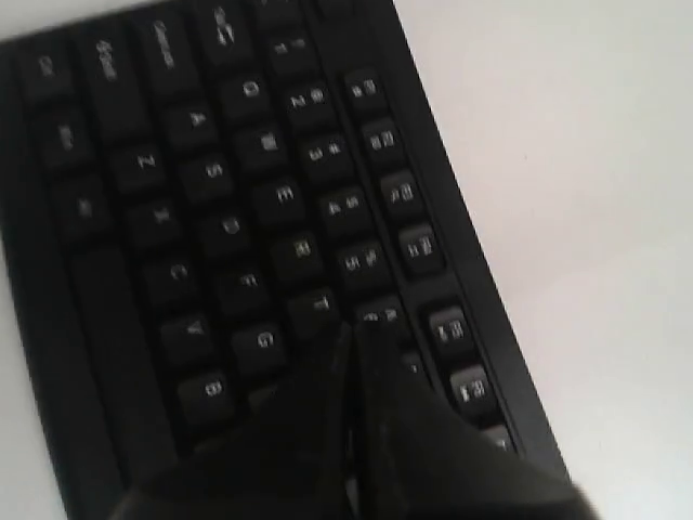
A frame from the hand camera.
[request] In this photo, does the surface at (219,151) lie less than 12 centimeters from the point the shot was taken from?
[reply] no
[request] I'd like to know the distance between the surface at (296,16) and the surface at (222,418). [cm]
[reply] about 12.9 centimeters
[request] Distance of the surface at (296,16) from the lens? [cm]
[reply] about 17.7 centimeters
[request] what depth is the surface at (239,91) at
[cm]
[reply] about 17.1 centimeters
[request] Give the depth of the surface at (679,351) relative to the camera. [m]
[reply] about 0.192 meters
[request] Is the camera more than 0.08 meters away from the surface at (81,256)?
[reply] yes
